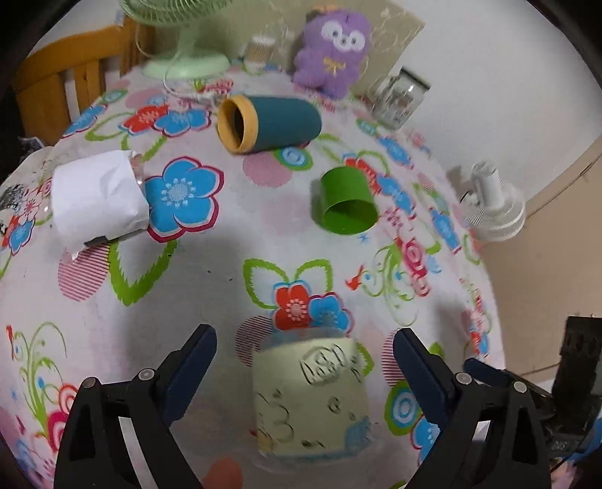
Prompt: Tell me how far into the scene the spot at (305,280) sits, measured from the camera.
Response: 0.187m

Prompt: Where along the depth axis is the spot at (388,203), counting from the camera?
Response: 0.279m

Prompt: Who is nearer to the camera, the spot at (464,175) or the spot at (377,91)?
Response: the spot at (377,91)

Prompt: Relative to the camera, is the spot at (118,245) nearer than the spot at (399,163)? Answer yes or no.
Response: yes

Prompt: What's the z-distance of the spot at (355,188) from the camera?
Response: 0.187m

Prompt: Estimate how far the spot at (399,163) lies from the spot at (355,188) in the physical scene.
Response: 0.228m

